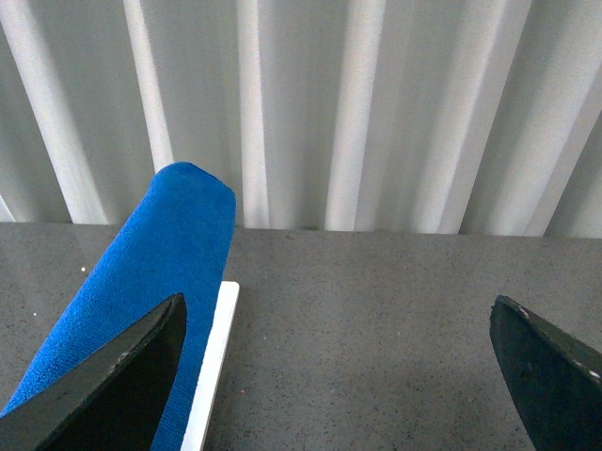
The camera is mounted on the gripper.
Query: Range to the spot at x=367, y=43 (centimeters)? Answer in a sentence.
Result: The z-distance from the camera to the spot at x=367, y=43 is 50 cm.
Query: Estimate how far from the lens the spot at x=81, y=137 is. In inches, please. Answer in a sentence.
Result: From the viewpoint of this photo, the spot at x=81, y=137 is 22 in away.
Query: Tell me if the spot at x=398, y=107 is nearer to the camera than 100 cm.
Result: yep
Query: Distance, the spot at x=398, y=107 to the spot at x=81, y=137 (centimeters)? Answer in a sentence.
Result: The 3D distance between the spot at x=398, y=107 and the spot at x=81, y=137 comes to 49 cm.
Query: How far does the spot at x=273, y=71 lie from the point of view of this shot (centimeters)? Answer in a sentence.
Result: Relative to the camera, the spot at x=273, y=71 sits at a depth of 52 cm.
